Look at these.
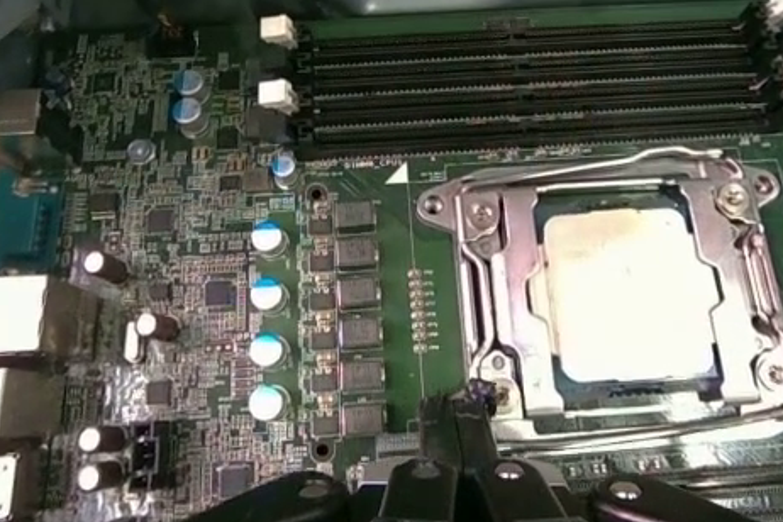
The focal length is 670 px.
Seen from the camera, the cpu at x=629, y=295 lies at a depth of 174 mm.
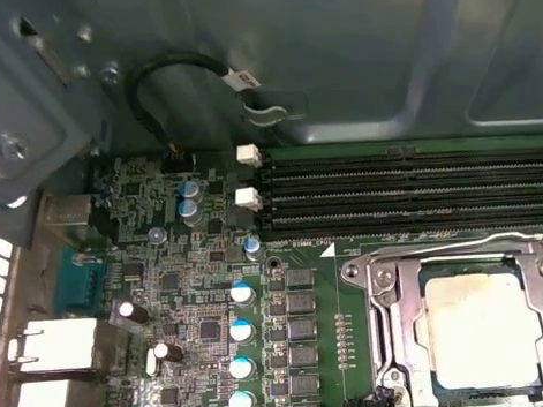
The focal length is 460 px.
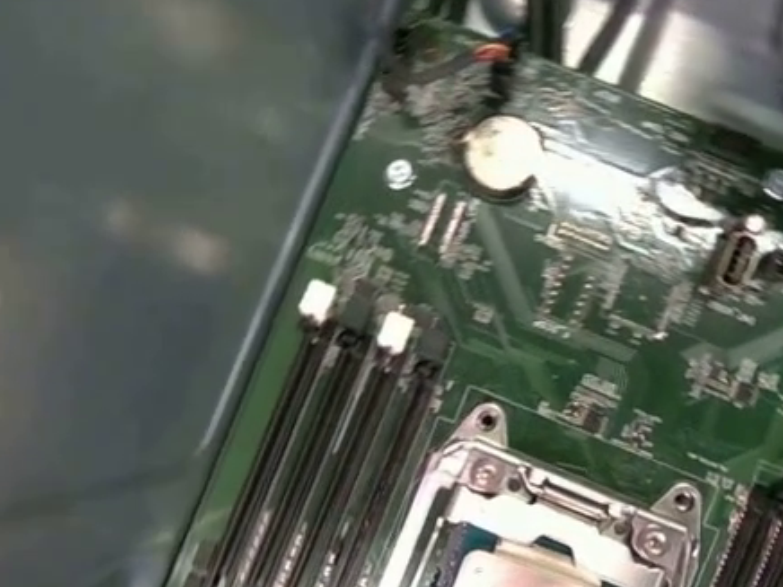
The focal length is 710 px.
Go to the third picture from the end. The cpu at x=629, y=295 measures 50 mm across.
